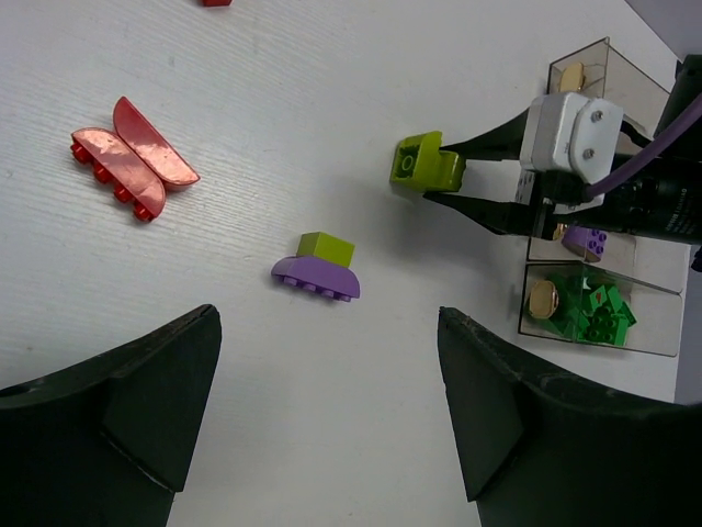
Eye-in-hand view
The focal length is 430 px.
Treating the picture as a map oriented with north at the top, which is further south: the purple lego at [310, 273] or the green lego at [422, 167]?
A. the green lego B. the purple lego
B. the purple lego
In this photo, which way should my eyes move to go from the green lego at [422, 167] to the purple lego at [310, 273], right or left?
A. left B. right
A. left
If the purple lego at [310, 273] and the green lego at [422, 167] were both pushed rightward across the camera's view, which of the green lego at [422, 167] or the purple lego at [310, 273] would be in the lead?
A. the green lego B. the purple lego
A. the green lego
